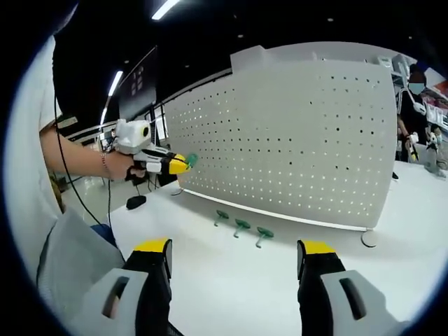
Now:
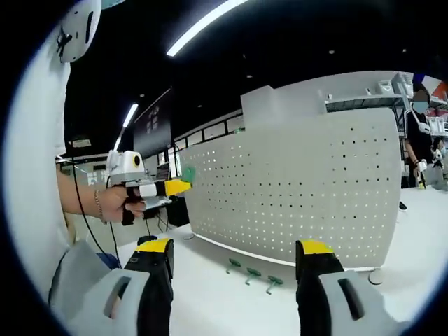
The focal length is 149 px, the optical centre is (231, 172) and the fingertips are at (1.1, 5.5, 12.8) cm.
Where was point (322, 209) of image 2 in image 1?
[312, 167]
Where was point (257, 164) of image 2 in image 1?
[245, 119]
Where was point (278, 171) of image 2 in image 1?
[267, 127]
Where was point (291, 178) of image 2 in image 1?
[280, 134]
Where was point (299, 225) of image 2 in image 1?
[288, 182]
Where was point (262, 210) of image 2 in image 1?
[251, 166]
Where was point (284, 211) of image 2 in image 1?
[273, 168]
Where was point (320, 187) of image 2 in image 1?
[310, 144]
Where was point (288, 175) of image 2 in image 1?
[276, 129]
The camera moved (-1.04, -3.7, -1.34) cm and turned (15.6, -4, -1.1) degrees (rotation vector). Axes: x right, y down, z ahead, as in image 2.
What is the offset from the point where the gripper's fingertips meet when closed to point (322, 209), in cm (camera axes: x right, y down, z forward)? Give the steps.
In image 1: (312, 167)
Lens distortion: too large to triangulate
Depth ~ 27.4 cm
Right of the camera ~ 19.8 cm
Down from the camera ~ 8.2 cm
Offset = (right, down, depth) - fingertips = (19.8, 8.2, 27.4) - (1.1, 5.5, 12.8) = (18.7, 2.7, 14.6) cm
Between the fingers? no
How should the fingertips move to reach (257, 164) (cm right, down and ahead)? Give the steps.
In image 1: (245, 119)
Lens distortion: too large to triangulate
Depth ~ 36.9 cm
Right of the camera = (x - centre x) * depth / focal length = (257 - 231) * 36.9 / 149 = 6.4 cm
Down from the camera = (y - centre y) * depth / focal length = (164 - 172) * 36.9 / 149 = -2.0 cm
Offset = (right, down, depth) - fingertips = (6.4, -2.0, 36.9) - (1.1, 5.5, 12.8) = (5.3, -7.5, 24.1) cm
Between the fingers? no
